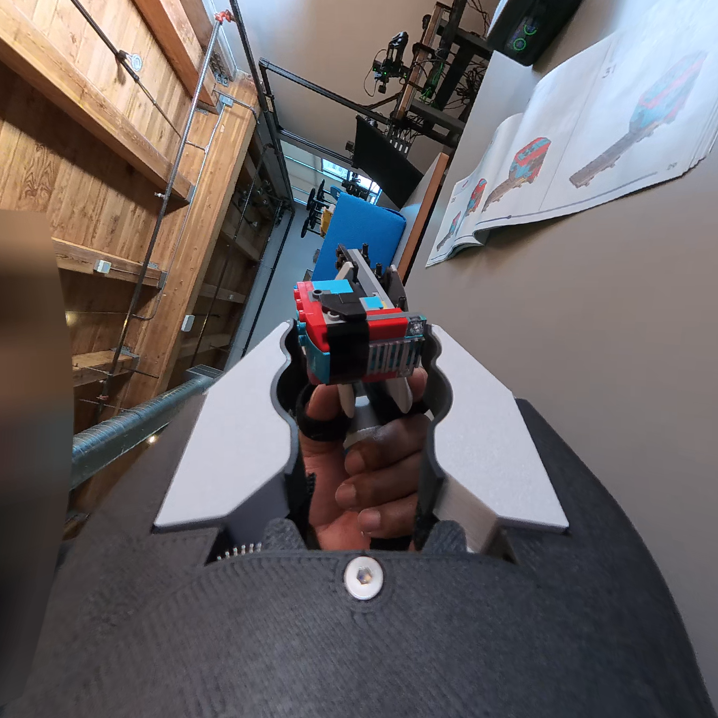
the table at x=608, y=386 depth from viewpoint (inches)	5.4
farther from camera (the red-and-teal cab at x=355, y=339 vs the point at x=141, y=181)	point at x=141, y=181
closest to lens, the point at x=489, y=430 or the point at x=419, y=1	point at x=489, y=430
nearer item, the point at x=457, y=570 vs the point at x=500, y=431	point at x=457, y=570
camera-to-point at x=539, y=255 distance (inches)	8.6
the point at x=18, y=80 depth (inches)	90.4
point-to-point distance the red-and-teal cab at x=355, y=339–the table at x=608, y=386 (inches)	4.3
